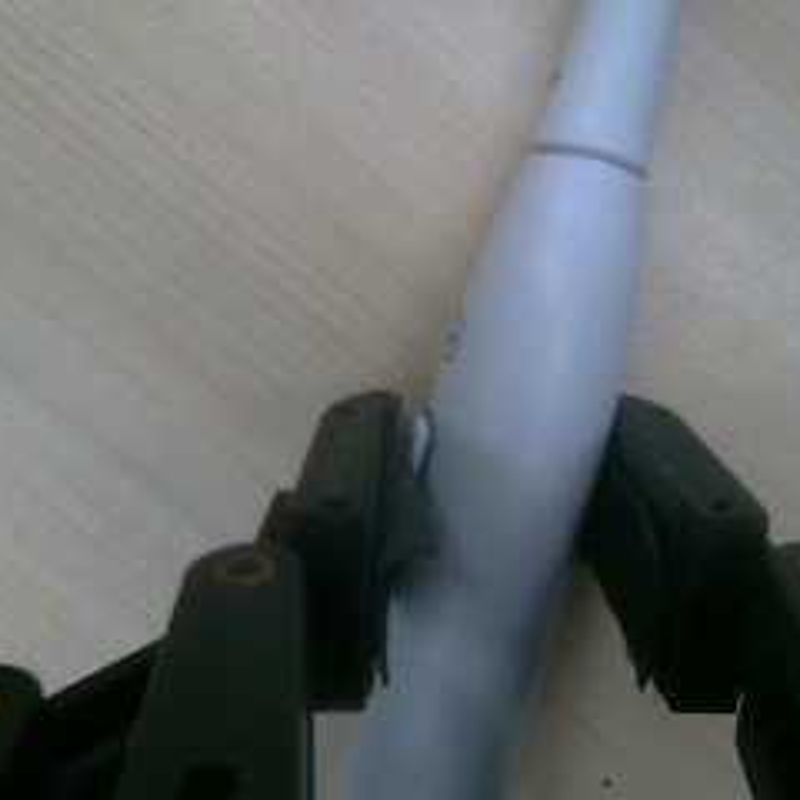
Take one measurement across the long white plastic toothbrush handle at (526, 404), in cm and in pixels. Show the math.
True size ≈ 2.1 cm
Endpoints: (438, 381), (609, 427)
Size in pixels = √((609 - 438)² + (427 - 381)²) = 177 px
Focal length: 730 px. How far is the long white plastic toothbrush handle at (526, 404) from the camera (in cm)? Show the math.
Distance from the camera = focal length · true size / size in pixels = 730 · 2.1 / 177 = 8.7 cm
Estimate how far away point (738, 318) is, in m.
0.11
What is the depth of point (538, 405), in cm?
8.3
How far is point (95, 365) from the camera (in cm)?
11.7
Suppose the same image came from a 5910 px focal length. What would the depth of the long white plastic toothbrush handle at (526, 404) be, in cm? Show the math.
Distance from the camera = focal length · true size / size in pixels = 5910 · 2.1 / 177 = 70.1 cm
